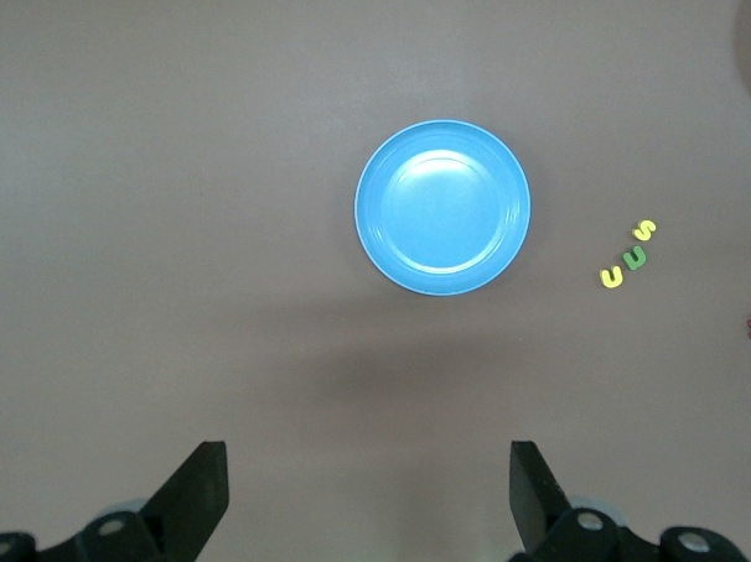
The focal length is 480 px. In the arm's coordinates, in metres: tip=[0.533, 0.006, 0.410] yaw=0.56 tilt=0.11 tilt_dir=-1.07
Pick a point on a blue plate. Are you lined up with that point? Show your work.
Blue plate: at (441, 197)
Where the gripper would land: (393, 254)
Offset right in the picture ≈ 0.056 m
Offset up in the picture ≈ 0.065 m
Picture right, in the arm's axes = (cos(yaw), sin(yaw)) = (cos(0.56), sin(0.56)) = (0.847, 0.531)
Picture up, in the arm's axes = (-sin(yaw), cos(yaw)) = (-0.531, 0.847)
Move = offset right · picture right + offset up · picture up = 0.056 · (0.847, 0.531) + 0.065 · (-0.531, 0.847) = (0.013, 0.085) m
New position = tip + move = (0.533, 0.006) + (0.013, 0.085) = (0.546, 0.091) m
Distance to move = √(0.013² + 0.085²) = 0.086 m
Lined up (within 0.02 m)? 0.086 ≥ 0.02, so no
